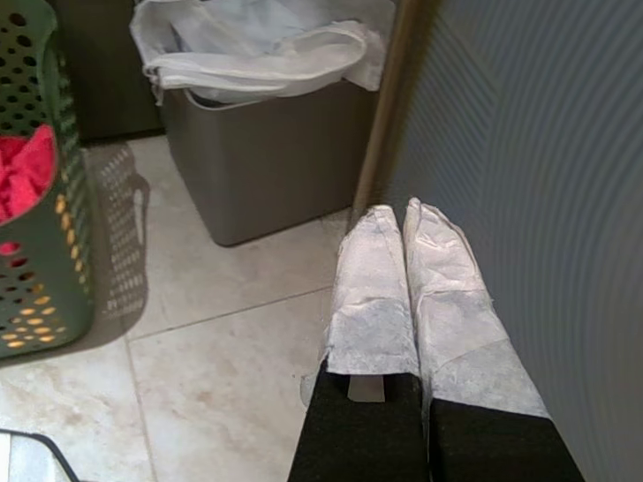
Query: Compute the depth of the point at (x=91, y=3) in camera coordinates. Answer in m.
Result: About 0.80m from the camera.
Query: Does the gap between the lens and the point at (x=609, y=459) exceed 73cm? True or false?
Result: false
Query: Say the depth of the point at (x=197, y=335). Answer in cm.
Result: Looks like 82cm.
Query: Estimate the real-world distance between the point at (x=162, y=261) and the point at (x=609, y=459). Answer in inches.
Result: Estimated: 26in.
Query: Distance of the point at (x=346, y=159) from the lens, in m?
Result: Close to 0.85m.
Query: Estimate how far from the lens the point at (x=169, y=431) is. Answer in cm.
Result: Approximately 74cm.
